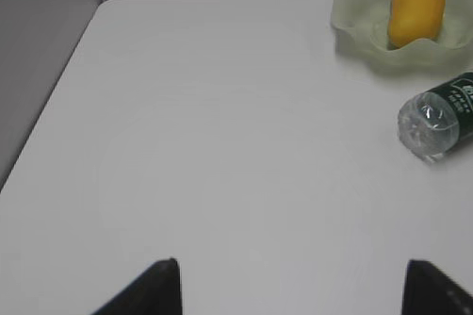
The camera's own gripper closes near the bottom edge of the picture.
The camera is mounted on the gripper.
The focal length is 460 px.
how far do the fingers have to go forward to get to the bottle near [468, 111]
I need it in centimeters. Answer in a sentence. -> In the pointing direction, the distance still to close between the jaws and the bottle near [468, 111] is 31.1 cm.
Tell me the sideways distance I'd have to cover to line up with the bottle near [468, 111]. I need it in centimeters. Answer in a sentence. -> I need to move sideways to line up with the bottle near [468, 111], and the move is 16.5 cm right.
